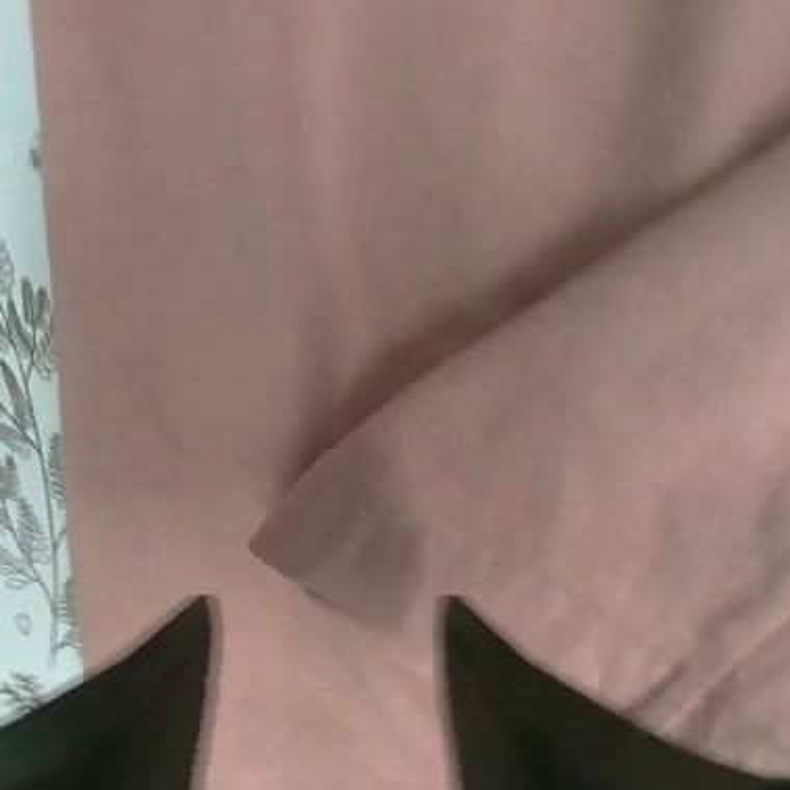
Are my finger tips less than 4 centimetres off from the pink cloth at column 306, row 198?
Nope
